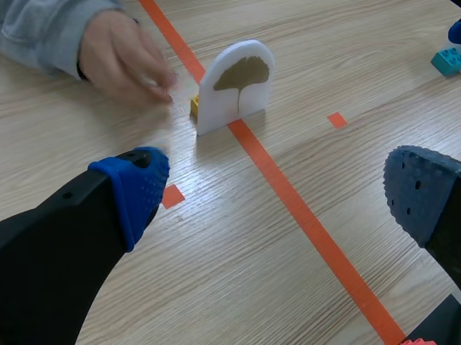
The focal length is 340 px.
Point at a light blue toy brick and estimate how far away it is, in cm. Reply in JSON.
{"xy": [448, 60], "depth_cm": 48.5}
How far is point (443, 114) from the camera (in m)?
0.447
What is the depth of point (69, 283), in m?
0.077
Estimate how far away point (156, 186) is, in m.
0.111
